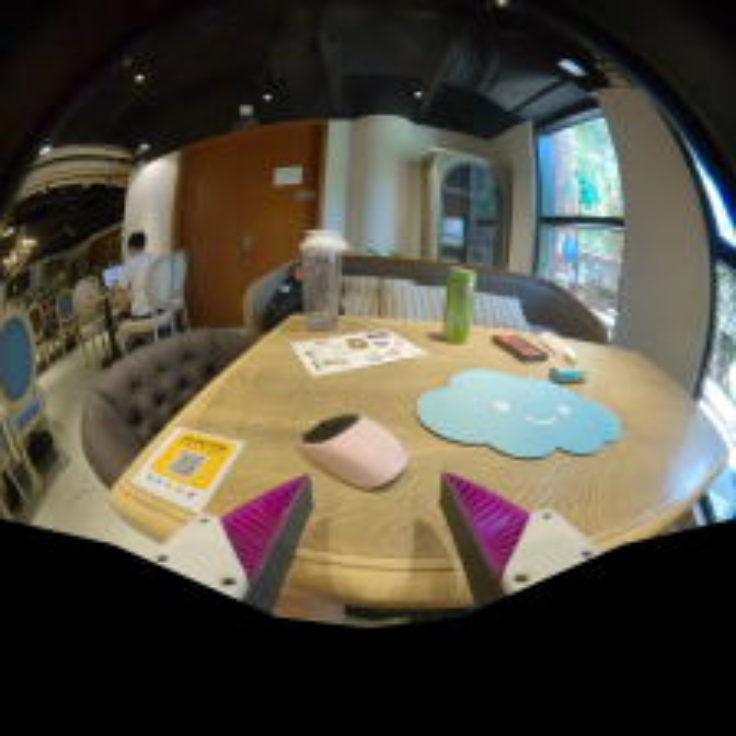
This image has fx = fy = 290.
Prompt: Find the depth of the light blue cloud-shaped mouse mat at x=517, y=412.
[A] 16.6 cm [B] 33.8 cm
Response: [B] 33.8 cm

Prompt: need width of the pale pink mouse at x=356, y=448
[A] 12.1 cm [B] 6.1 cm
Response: [B] 6.1 cm

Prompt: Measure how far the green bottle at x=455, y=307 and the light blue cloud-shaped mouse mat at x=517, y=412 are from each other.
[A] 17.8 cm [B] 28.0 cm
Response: [B] 28.0 cm

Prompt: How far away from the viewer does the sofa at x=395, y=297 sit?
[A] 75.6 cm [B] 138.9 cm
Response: [B] 138.9 cm

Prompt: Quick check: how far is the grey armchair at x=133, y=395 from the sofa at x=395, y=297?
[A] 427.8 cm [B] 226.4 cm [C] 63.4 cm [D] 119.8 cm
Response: [D] 119.8 cm

